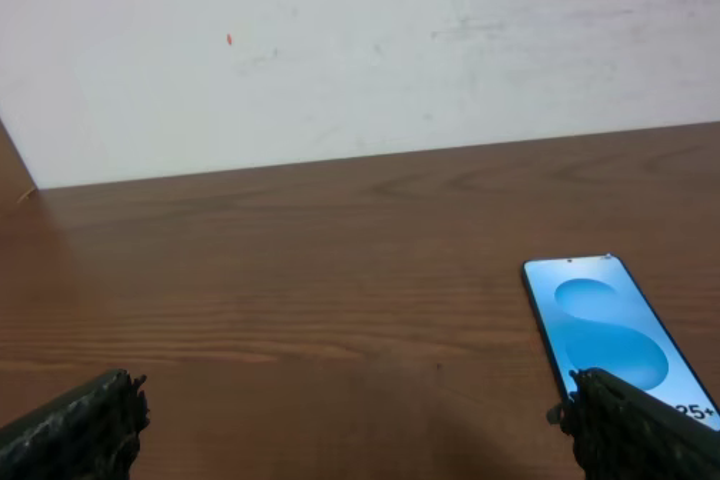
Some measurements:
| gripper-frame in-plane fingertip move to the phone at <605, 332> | 16.6 cm to the right and 11.7 cm down |
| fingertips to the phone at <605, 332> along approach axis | 16.9 cm |
